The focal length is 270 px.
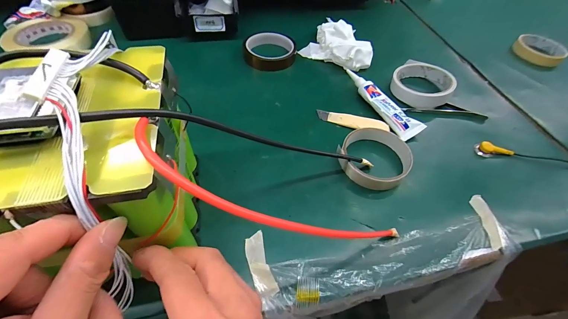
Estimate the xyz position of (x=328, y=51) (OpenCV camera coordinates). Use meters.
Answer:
(0.077, -0.185, 0.457)

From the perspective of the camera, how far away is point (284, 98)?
0.410 m

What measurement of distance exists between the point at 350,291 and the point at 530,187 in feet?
0.892

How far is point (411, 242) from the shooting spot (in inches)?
10.02

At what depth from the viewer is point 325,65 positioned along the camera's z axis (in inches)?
18.20

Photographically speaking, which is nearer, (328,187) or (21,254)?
(21,254)

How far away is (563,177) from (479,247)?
0.163m

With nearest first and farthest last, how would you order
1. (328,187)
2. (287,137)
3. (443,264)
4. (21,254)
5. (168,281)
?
1. (21,254)
2. (168,281)
3. (443,264)
4. (328,187)
5. (287,137)

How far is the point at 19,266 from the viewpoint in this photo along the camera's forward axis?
11.1 centimetres

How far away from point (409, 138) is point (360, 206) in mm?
128

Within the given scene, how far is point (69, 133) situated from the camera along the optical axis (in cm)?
13.8

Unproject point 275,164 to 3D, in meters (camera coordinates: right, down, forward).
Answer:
(-0.011, 0.006, 0.330)

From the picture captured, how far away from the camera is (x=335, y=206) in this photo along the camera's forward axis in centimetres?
29.9

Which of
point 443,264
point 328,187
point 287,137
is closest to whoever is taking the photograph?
point 443,264

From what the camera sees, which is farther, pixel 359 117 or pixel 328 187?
pixel 359 117

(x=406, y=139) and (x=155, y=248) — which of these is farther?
(x=406, y=139)

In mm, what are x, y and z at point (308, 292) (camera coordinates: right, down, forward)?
(21, 119, 239)

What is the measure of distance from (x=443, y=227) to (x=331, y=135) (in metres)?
0.165

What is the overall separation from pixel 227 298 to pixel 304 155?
209mm

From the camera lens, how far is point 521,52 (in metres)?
0.507

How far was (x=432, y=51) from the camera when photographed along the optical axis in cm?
50.8

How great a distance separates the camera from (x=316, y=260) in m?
0.254

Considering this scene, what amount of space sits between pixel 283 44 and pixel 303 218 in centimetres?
31.8
